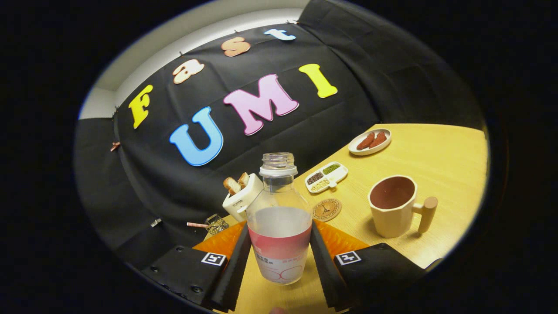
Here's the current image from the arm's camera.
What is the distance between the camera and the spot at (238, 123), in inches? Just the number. 26.8
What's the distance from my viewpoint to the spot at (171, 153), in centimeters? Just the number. 61.5
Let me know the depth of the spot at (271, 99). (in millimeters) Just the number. 702
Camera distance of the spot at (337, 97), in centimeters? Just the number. 78.7
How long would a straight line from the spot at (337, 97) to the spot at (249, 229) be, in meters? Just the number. 0.947
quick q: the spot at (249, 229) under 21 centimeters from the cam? Yes.
